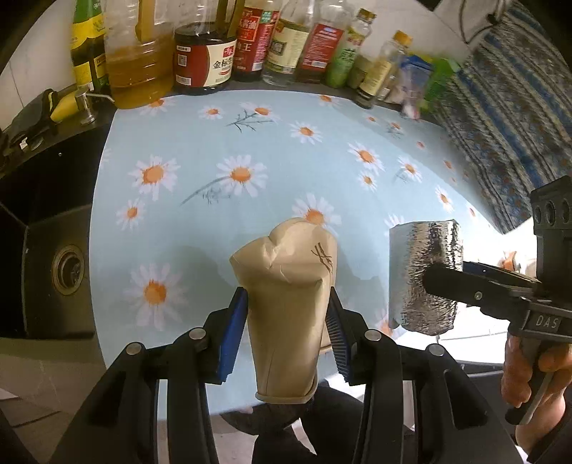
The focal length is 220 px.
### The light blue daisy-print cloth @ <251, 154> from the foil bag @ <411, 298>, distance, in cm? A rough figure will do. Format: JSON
{"result_cm": 23}

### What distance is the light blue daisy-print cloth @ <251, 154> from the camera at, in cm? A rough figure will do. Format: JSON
{"result_cm": 26}

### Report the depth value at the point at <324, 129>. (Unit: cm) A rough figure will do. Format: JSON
{"result_cm": 32}

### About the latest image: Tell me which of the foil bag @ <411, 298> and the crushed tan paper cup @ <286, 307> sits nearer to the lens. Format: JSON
{"result": "crushed tan paper cup"}

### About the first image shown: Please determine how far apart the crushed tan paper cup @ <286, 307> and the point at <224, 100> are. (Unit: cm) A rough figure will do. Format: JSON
{"result_cm": 33}

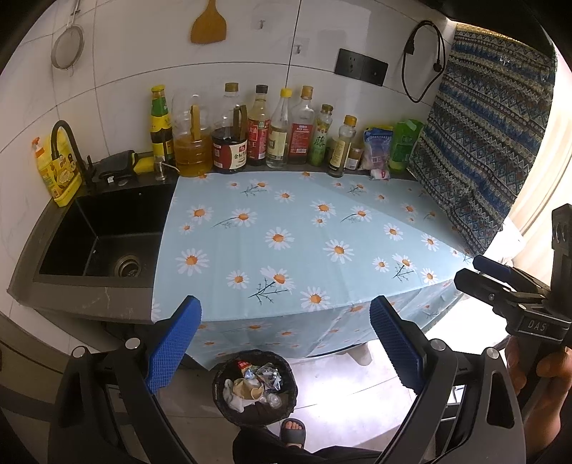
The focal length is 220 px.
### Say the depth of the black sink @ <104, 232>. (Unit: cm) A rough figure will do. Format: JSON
{"result_cm": 60}

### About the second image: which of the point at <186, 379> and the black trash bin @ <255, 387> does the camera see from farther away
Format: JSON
{"result": "point at <186, 379>"}

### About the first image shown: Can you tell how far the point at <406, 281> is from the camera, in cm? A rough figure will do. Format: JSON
{"result_cm": 14}

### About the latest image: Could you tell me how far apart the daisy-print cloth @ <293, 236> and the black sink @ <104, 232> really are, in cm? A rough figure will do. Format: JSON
{"result_cm": 69}

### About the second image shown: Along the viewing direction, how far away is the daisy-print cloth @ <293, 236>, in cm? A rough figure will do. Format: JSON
{"result_cm": 48}

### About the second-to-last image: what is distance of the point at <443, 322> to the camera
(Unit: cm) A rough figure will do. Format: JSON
{"result_cm": 12}

